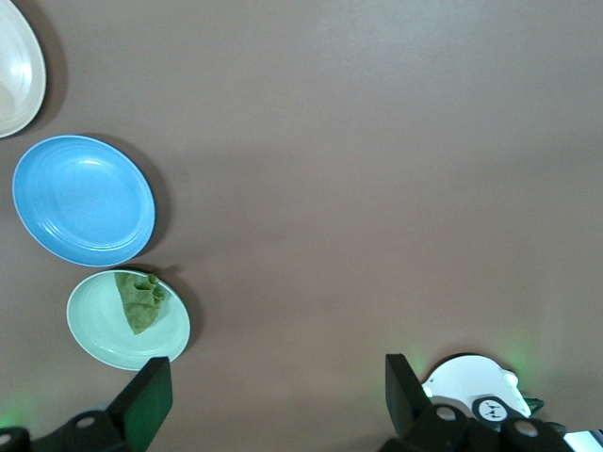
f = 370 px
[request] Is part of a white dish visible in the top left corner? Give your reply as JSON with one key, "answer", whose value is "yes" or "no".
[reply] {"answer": "yes"}
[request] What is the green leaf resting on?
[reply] A pale green plate
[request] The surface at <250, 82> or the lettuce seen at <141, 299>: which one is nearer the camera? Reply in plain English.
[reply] The nearer one is the surface at <250, 82>.
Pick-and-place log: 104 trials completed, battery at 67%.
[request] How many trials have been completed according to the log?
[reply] 104 trials
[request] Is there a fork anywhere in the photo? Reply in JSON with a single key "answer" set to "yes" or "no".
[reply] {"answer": "no"}
